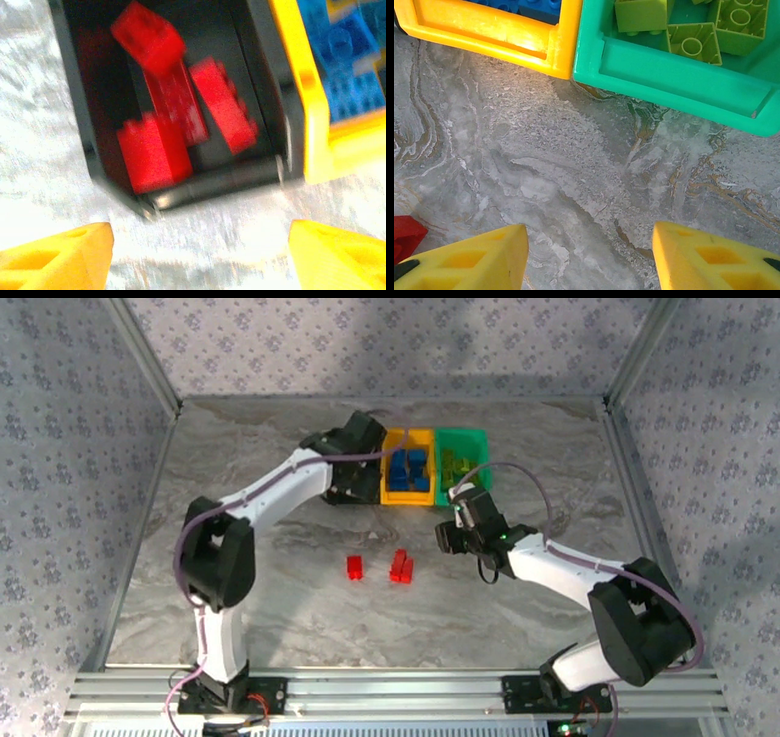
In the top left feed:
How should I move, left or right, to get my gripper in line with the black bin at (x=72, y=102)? In this image, the black bin at (x=72, y=102) sits on the gripper's left.
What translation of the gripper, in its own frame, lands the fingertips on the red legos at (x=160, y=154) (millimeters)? Measured from the fingertips in the gripper frame, the red legos at (x=160, y=154) lies 25 millimetres left, 2 millimetres up and 64 millimetres forward.
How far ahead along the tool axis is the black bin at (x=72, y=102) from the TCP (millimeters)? Along the tool axis, the black bin at (x=72, y=102) sits beyond the tool tip by 65 millimetres.
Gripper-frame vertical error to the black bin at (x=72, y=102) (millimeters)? In the tool frame, the up-or-down offset from the tool line to the black bin at (x=72, y=102) is 35 millimetres up.
